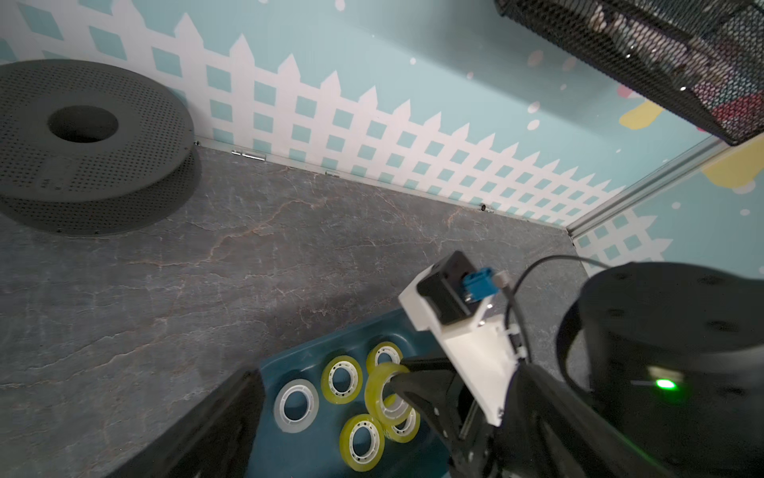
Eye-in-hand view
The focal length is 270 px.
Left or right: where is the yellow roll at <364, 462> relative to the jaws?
left

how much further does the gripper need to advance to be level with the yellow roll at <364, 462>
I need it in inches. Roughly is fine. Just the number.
4

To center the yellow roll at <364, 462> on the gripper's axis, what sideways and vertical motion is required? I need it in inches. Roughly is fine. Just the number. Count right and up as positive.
[-1, -10]

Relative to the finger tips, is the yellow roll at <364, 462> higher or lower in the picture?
lower

